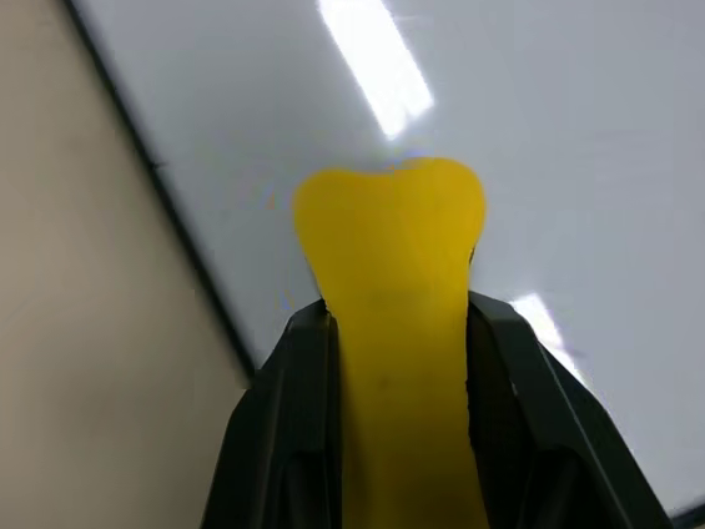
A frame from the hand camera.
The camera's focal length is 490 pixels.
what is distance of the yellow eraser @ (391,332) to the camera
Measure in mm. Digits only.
83
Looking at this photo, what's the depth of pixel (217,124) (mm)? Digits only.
105
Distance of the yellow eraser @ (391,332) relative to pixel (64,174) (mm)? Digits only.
76
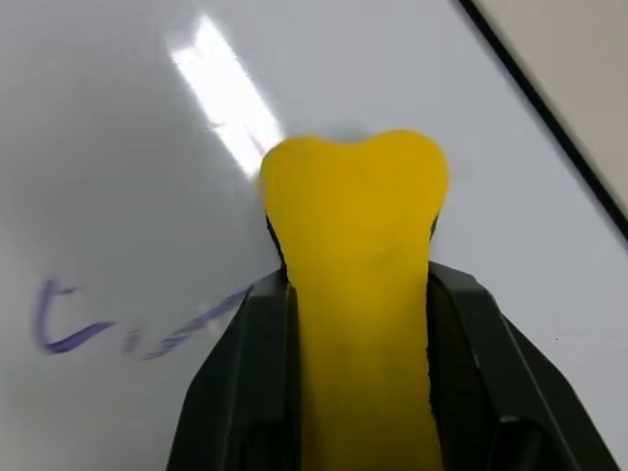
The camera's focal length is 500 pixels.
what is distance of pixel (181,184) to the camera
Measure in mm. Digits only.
105
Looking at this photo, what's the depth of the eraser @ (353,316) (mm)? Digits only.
83
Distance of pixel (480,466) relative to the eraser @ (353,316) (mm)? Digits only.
29
